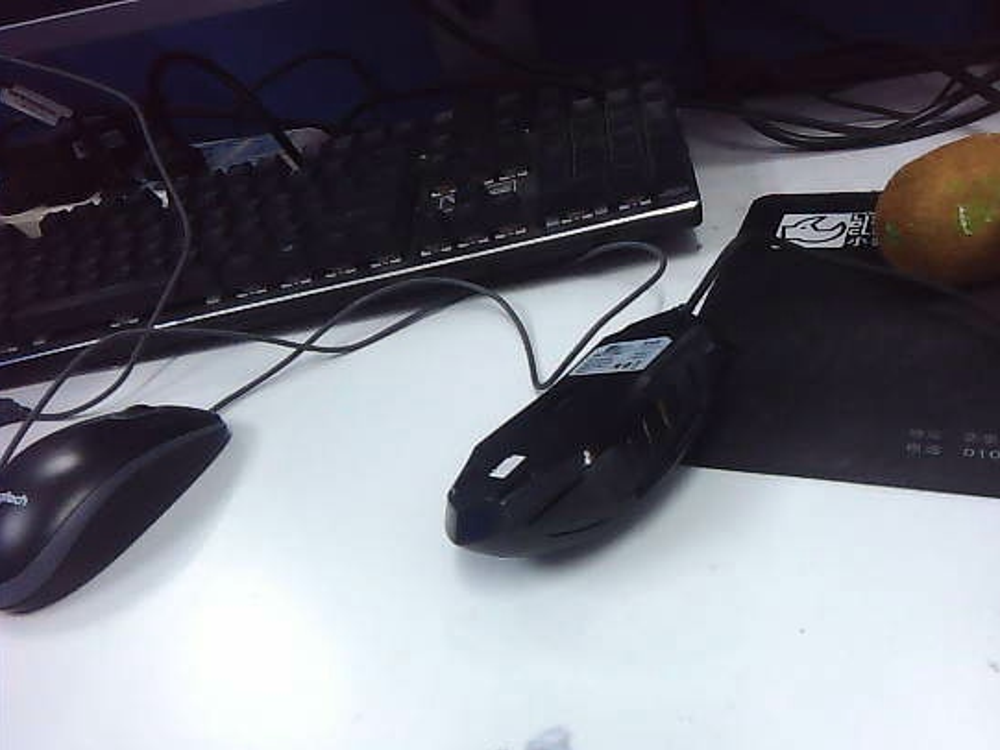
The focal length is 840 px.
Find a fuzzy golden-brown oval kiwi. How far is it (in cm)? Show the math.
Pixel: (976, 207)
Opposite edges: (946, 147), (997, 276)
Size in pixels = √((997 - 946)² + (276 - 147)²) = 139 px
Actual size ≈ 5.3 cm
Distance from the camera = focal length × actual size / size in pixels = 840 × 5.3 / 139 = 32.0 cm
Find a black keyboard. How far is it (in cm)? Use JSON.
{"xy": [496, 185], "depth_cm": 41.9}
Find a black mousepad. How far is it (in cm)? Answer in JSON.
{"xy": [865, 379], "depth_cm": 31.3}
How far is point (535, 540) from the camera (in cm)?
24.8
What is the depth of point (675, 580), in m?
0.261
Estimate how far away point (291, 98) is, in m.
0.568
